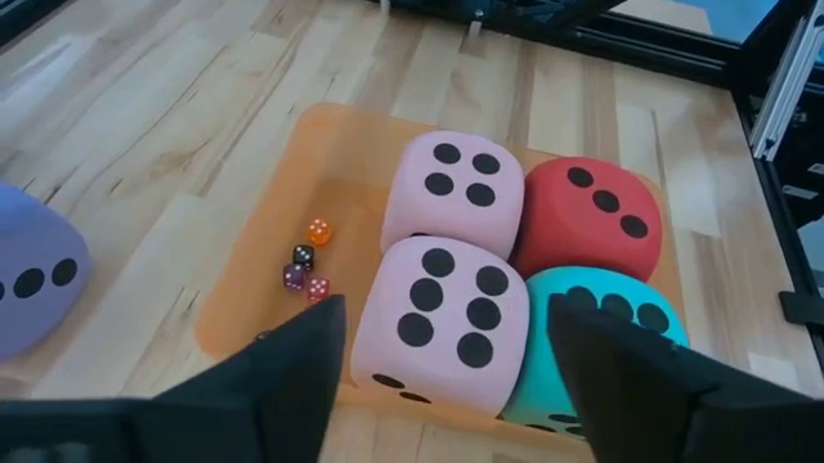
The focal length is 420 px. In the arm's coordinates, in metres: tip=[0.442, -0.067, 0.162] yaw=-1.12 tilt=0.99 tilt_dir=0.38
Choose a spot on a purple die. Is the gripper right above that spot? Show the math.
Purple die: pixel (44, 251)
Going straight down, the gripper lands at: (400, 436)
Error right in the image ≈ -0.206 m
Error up in the image ≈ 0.080 m
Image right, in the arm's axes = (cos(yaw), sin(yaw)) = (cos(-1.12), sin(-1.12)) = (0.436, -0.900)
Image up, in the arm's axes = (-sin(yaw), cos(yaw)) = (0.900, 0.436)
Move = error right × image right + error up × image up = -0.206 × (0.436, -0.900) + 0.080 × (0.900, 0.436) = (-0.018, 0.220) m
Target = tip + move = (0.442, -0.067) + (-0.018, 0.220) = (0.424, 0.153) m
Length of the move = √((-0.018)² + 0.220²) = 0.221 m
Lined up (within 0.02 m)? 0.221 ≥ 0.02, so no
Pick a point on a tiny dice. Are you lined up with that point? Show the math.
Tiny dice: pixel (318, 283)
Going straight down, the gripper lands at: (400, 436)
Error right in the image ≈ -0.057 m
Error up in the image ≈ 0.088 m
Image right, in the arm's axes = (cos(yaw), sin(yaw)) = (cos(-1.12), sin(-1.12)) = (0.436, -0.900)
Image up, in the arm's axes = (-sin(yaw), cos(yaw)) = (0.900, 0.436)
Move = error right × image right + error up × image up = -0.057 × (0.436, -0.900) + 0.088 × (0.900, 0.436) = (0.054, 0.090) m
Target = tip + move = (0.442, -0.067) + (0.054, 0.090) = (0.496, 0.023) m
Length of the move = √(0.054² + 0.090²) = 0.105 m
Lined up (within 0.02 m)? 0.105 ≥ 0.02, so no
